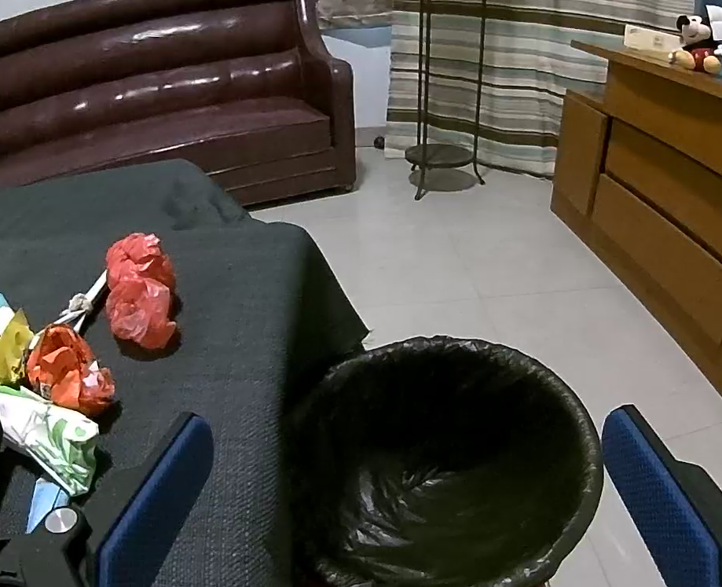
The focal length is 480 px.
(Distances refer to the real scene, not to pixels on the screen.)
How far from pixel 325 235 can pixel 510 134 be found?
96.2 cm

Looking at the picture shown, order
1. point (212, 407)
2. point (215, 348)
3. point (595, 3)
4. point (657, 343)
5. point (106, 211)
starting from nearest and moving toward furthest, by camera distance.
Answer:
point (212, 407), point (215, 348), point (106, 211), point (657, 343), point (595, 3)

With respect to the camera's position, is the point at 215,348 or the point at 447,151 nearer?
the point at 215,348

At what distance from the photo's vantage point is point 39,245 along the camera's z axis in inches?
14.88

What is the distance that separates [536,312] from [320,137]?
1.034 m

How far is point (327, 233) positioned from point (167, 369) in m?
1.430

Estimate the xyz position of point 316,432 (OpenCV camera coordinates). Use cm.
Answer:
(-3.6, 10.9, 36.8)

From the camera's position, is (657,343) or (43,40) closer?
(657,343)

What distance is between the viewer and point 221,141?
1.630 m

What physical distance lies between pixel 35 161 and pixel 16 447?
1863 mm

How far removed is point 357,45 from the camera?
2.112 metres

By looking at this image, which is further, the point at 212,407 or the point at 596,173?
the point at 596,173

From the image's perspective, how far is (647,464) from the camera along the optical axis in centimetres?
8.0

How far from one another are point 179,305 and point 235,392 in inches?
3.66

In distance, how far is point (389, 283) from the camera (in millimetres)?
1384

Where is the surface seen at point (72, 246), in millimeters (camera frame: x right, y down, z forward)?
(-258, -40, 372)

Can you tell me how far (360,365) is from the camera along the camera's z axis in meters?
0.398

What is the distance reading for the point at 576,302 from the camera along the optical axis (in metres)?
1.250

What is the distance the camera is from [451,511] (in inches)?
14.82

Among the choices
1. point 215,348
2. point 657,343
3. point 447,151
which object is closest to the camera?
point 215,348

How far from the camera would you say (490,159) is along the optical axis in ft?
6.678

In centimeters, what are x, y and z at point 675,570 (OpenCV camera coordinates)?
(5.6, 5.2, 6.3)

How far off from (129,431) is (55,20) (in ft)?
7.346
